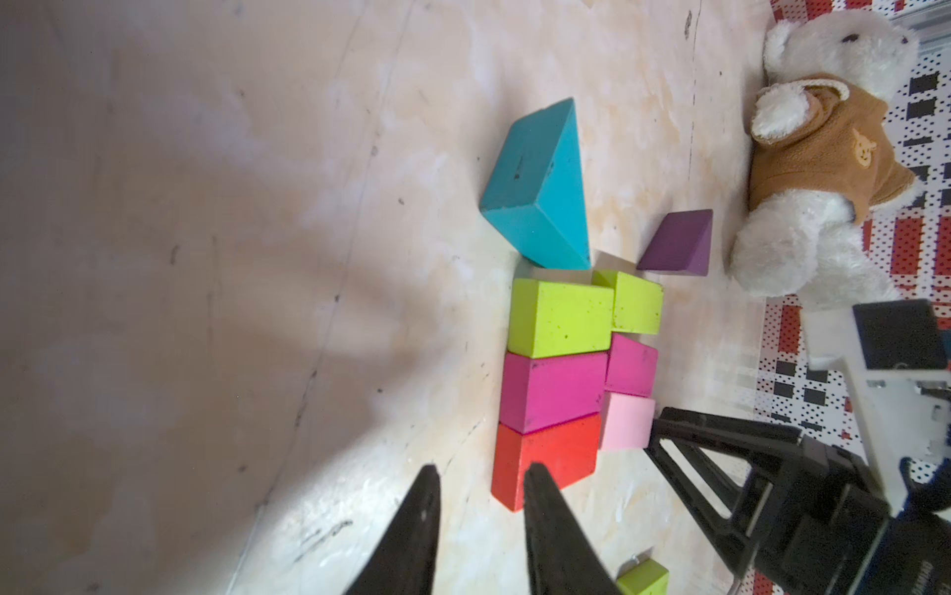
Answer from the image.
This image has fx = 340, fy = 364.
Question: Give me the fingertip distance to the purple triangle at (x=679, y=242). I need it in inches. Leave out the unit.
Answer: 7.5

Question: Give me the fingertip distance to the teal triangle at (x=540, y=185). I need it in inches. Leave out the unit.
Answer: 3.4

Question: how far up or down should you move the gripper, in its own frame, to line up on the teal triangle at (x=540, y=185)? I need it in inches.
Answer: 2.7 up

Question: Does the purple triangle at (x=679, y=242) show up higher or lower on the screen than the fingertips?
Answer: higher

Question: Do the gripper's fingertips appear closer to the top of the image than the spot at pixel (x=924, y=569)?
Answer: yes

